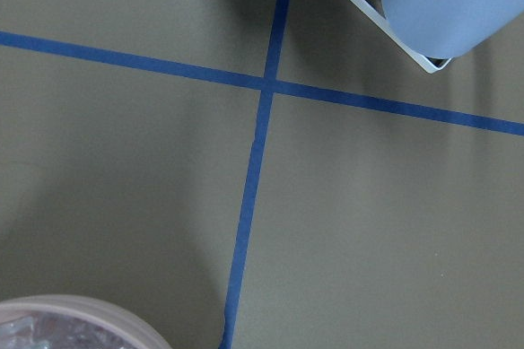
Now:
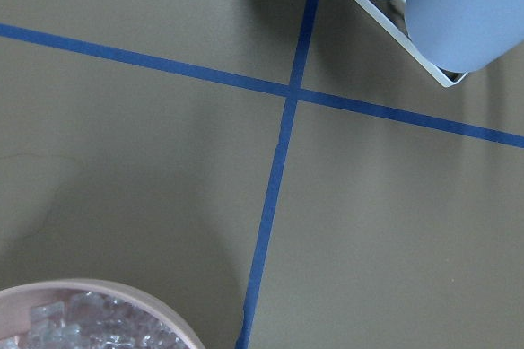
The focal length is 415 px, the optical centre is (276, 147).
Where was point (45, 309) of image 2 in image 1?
[12, 325]
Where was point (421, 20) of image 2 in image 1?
[399, 3]
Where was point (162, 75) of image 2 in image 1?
[128, 72]
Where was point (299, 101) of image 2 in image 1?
[275, 94]
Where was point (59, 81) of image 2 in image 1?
[17, 82]
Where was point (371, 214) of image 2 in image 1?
[354, 210]
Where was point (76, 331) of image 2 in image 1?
[45, 348]
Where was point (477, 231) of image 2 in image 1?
[467, 224]
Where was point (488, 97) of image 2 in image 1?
[475, 82]
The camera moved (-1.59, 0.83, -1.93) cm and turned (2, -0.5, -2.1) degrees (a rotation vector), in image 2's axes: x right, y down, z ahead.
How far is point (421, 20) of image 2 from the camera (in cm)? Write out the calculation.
Same point in image 1: (399, 3)
Lens distortion: small
Corrected for the turn = (399, 3) rotated by (-2, 0.5, 2.1) degrees = (406, 23)
Parallax in x = 406 - 421 = -15 px
Pixels from centre = 406 - 276 = 130 px
Depth = (focal length × move right - pixels from centre × move ahead) / parallax = (415 × (-1.59) - 130 × (-1.93)) / (-15) = (-659.85 - (-250.9)) / (-15) = -408.95 / (-15) = 27.3 cm
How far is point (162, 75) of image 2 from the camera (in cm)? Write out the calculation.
Same point in image 1: (128, 72)
Lens distortion: small
Corrected for the turn = (128, 72) rotated by (-2, 0.5, 2.1) degrees = (135, 82)
Parallax in x = 135 - 162 = -27 px
Pixels from centre = 135 - 276 = -141 px
Depth = (focal length × move right - pixels from centre × move ahead) / parallax = (415 × (-1.59) - (-141) × (-1.93)) / (-27) = (-659.85 - 272.13) / (-27) = -931.98 / (-27) = 34.5 cm
